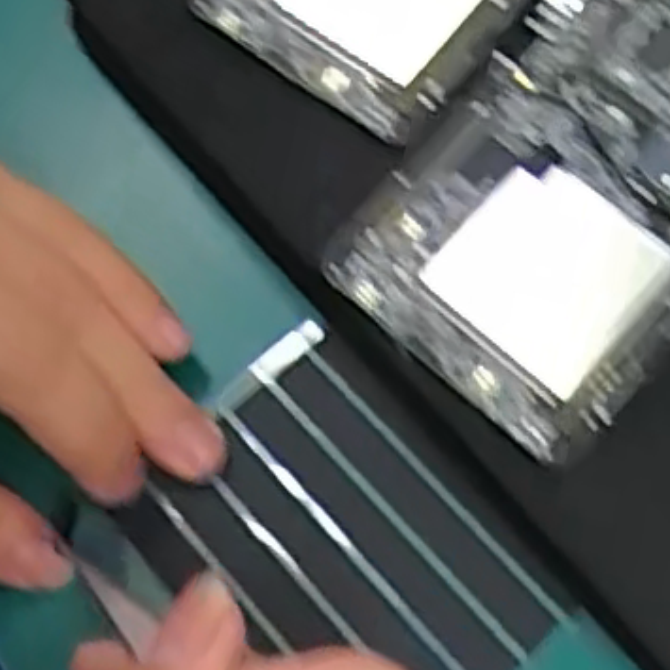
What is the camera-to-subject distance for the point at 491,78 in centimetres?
27.4

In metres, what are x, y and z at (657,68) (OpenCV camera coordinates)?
(0.074, -0.061, 0.264)

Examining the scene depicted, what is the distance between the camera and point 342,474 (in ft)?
0.92

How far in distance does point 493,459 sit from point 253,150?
0.10 m

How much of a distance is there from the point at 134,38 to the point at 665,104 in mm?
136

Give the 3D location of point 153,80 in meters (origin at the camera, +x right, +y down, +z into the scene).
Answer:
(-0.045, -0.064, 0.302)

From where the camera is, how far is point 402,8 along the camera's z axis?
1.584 feet

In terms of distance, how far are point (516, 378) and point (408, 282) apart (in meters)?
0.03

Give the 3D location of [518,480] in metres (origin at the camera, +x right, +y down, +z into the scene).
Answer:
(0.039, 0.030, 0.247)

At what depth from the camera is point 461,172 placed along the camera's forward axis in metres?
0.27

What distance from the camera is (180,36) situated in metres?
0.30

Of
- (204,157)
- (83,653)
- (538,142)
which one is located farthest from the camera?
(204,157)

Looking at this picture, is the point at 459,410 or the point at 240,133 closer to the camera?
the point at 459,410

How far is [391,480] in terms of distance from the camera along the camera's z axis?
27.8cm

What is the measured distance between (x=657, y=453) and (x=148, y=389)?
11.5 cm

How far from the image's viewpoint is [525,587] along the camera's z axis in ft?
0.86

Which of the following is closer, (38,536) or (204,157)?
(38,536)

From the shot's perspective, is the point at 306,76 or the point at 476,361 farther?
the point at 306,76

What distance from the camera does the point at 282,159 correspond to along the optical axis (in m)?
0.28

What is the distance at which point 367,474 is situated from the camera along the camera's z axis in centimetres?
28.0

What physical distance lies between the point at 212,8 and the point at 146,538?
132 mm

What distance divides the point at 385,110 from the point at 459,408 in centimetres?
7.4

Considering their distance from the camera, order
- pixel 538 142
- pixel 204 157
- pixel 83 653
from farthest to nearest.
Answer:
pixel 204 157
pixel 538 142
pixel 83 653
